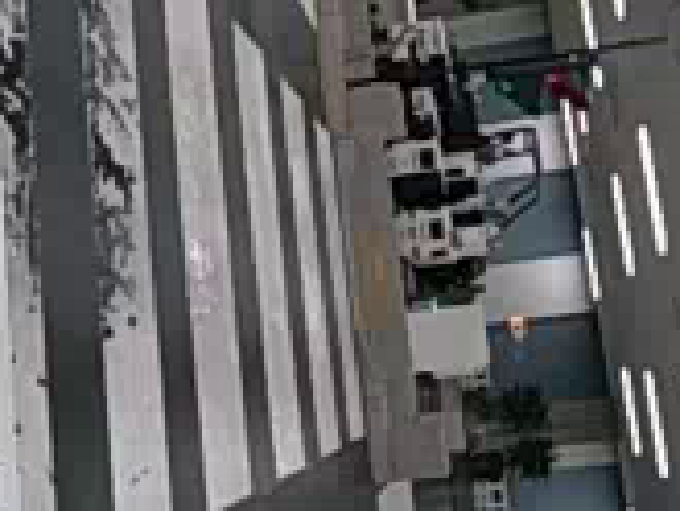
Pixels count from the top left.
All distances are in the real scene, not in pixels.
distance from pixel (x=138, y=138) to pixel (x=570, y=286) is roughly 10.92 meters
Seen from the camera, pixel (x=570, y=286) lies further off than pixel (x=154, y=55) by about 9.87 meters.
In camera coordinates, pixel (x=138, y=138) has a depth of 2.99 meters.
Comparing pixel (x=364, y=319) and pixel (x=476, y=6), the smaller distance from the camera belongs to pixel (x=364, y=319).
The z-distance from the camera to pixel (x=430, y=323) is 8.78 meters.
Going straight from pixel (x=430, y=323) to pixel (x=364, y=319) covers 1.71 meters.
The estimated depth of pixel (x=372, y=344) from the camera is 7.21 meters.
